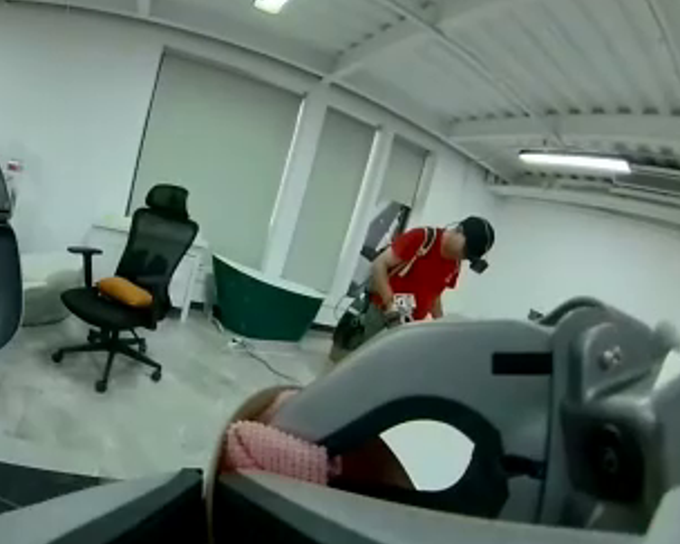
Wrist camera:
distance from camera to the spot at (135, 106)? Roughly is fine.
roughly 257 centimetres

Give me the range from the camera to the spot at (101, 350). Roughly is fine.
roughly 163 centimetres

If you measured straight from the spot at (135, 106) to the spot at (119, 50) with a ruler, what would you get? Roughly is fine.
roughly 57 centimetres

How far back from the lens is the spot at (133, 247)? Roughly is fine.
roughly 184 centimetres

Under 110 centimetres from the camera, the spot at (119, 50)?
no

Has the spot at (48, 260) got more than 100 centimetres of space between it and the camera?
yes

